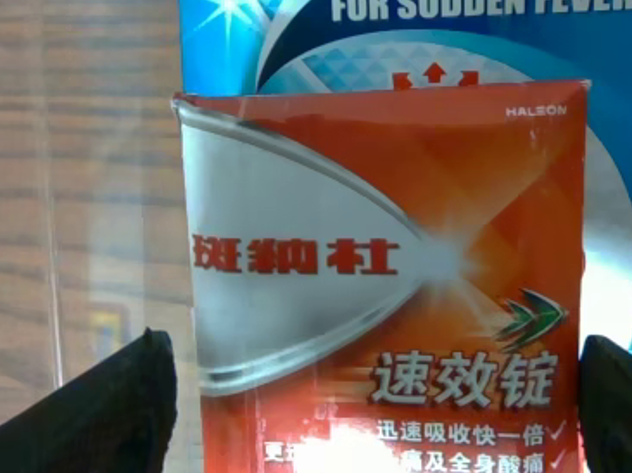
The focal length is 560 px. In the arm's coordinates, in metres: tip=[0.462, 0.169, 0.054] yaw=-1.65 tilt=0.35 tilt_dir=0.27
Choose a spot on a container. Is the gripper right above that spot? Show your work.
Container: at (9, 256)
Spot straight below the gripper: (373, 379)
Offset right in the image ≈ -0.123 m
Offset up in the image ≈ 0.001 m
Image right, in the arm's axes = (cos(yaw), sin(yaw)) = (cos(-1.65), sin(-1.65)) = (-0.079, -0.997)
Image up, in the arm's axes = (-sin(yaw), cos(yaw)) = (0.997, -0.079)
Move = offset right × image right + offset up × image up = -0.123 × (-0.079, -0.997) + 0.001 × (0.997, -0.079) = (0.011, 0.123) m
Target = tip + move = (0.462, 0.169) + (0.011, 0.123) = (0.473, 0.292) m
Length of the move = √(0.011² + 0.123²) = 0.123 m
Lined up (within 0.02 m)? 0.123 ≥ 0.02, so no
